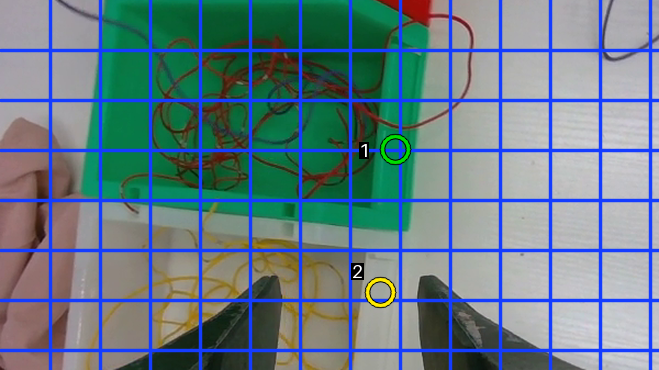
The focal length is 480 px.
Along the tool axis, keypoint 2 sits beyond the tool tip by 6 centimetres.
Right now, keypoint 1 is 13 centimetres from the gripper tips.
